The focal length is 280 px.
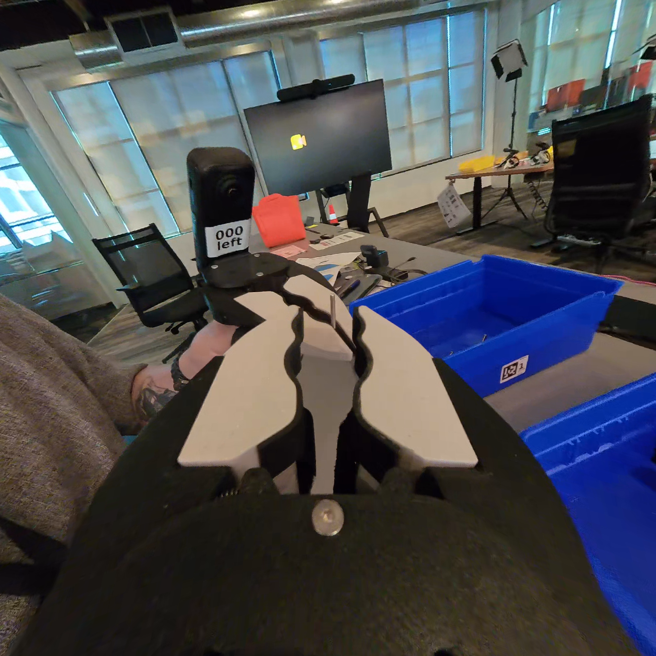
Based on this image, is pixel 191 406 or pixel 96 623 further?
pixel 191 406

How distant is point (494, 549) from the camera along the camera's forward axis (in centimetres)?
4.6

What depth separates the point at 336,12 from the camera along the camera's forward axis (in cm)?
344.3

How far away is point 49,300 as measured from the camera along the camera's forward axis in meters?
3.811

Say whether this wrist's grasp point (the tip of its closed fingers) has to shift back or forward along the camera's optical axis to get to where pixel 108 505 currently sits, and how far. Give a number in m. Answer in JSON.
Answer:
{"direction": "back", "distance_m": 0.090}

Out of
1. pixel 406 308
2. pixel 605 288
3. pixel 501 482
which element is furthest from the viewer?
pixel 406 308

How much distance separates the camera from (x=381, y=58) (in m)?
4.466

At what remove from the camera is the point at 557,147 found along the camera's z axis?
1.662 meters

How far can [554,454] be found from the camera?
21.5 cm

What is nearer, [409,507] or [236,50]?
[409,507]

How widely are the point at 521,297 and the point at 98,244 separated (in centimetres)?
242.5

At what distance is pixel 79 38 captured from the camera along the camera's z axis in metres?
2.884

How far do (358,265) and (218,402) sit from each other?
103.1cm

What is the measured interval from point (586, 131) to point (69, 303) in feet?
18.853

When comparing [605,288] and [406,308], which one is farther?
[406,308]

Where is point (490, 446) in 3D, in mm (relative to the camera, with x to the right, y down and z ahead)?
(39, 29, 66)

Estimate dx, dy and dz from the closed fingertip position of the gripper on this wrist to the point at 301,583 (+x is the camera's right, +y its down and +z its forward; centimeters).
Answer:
(-0.4, 4.7, -10.2)

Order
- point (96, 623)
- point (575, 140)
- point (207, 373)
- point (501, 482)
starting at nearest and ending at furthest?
1. point (96, 623)
2. point (501, 482)
3. point (207, 373)
4. point (575, 140)

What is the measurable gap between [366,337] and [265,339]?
0.038m

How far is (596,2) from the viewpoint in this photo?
13.712 feet

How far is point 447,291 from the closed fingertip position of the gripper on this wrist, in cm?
43.4

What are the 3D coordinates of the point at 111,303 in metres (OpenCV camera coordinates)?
(-3.390, -0.389, 4.317)

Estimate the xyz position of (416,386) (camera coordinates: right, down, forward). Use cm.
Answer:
(2.7, 1.8, 8.3)

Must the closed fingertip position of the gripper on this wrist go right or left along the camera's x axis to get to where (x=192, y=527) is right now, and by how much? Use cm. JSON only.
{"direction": "left", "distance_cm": 2.4}

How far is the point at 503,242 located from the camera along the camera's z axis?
290.8 cm

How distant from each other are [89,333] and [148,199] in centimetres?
225.1

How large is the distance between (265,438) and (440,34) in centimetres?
691.9
